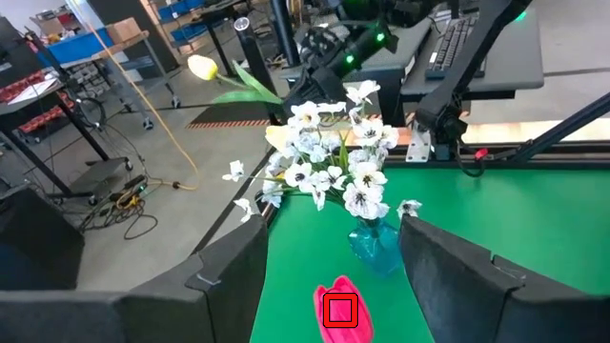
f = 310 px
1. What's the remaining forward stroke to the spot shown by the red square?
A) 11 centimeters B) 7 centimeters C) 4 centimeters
C
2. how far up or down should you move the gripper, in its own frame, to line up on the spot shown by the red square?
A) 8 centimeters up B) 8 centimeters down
B
